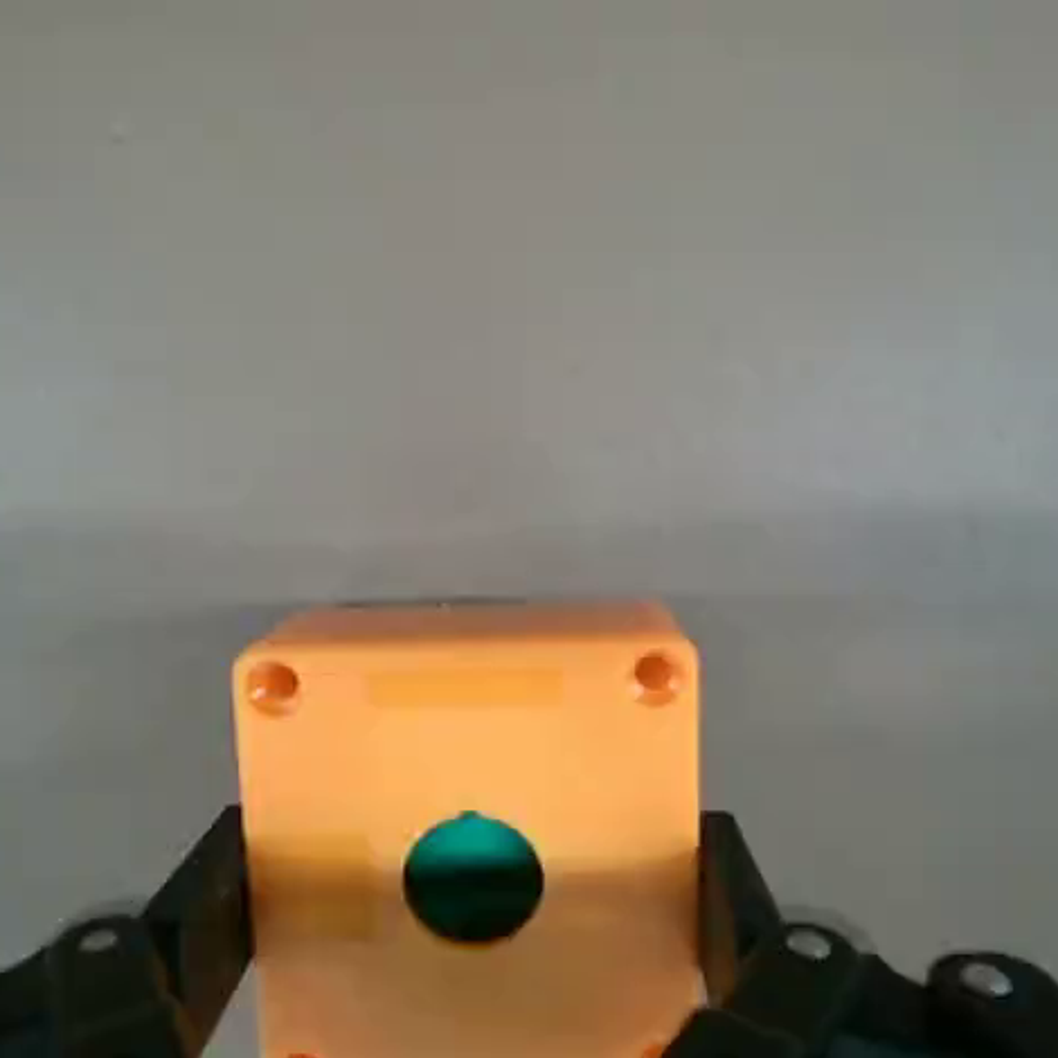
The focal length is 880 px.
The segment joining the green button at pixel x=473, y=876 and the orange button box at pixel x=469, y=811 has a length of 0.5 inches.
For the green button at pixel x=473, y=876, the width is 0.9 inches.
